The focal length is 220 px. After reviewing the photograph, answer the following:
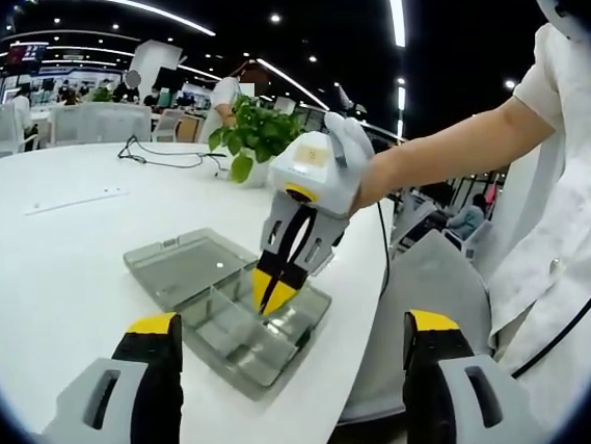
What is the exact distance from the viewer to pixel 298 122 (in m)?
0.688

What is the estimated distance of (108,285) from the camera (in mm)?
194

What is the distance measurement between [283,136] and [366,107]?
516.0cm

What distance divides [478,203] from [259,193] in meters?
2.724

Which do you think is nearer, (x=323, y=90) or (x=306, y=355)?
(x=306, y=355)

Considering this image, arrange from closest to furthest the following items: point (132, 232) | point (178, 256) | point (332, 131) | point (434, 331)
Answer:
point (434, 331) → point (332, 131) → point (178, 256) → point (132, 232)

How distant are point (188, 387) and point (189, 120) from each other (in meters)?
5.001

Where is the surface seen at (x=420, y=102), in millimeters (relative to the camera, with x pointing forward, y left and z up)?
(3620, -2682, 2536)

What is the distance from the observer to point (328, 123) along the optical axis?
0.160m

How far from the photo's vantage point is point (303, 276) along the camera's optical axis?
0.681ft

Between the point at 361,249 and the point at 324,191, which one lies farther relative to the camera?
the point at 361,249

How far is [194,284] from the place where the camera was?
0.787ft

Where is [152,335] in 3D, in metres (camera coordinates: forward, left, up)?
(0.069, 0.060, -0.048)

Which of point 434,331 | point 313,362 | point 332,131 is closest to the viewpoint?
point 434,331

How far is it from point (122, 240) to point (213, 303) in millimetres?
204

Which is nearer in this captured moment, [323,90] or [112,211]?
[112,211]

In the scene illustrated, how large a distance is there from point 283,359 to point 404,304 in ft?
0.809

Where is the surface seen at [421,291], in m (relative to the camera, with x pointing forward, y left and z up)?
(0.335, -0.227, -0.126)

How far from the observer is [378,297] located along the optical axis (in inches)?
15.47

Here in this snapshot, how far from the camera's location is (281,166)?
0.161 m

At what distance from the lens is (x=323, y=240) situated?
0.209 m

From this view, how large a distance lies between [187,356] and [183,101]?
18.323 feet

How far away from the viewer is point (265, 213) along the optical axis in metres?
0.581
